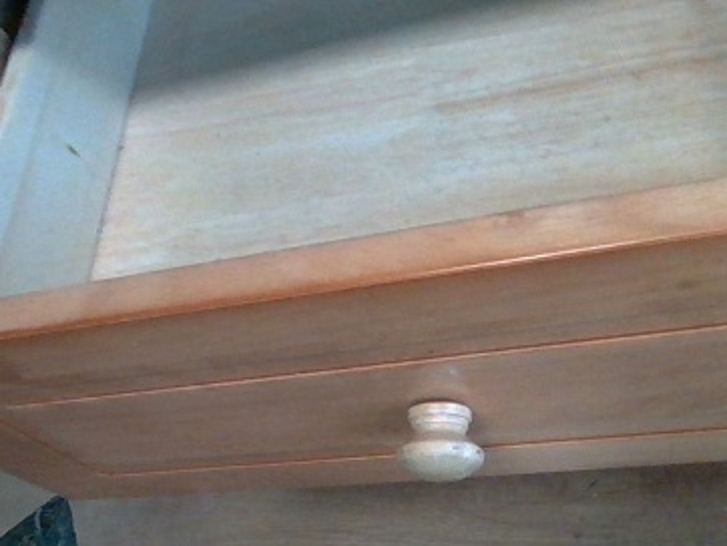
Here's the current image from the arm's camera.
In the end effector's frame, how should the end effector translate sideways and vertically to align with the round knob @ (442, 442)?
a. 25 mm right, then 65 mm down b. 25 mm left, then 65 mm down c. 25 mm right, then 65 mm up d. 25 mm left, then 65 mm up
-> a.
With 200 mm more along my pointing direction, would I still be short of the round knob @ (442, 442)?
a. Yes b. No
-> b.
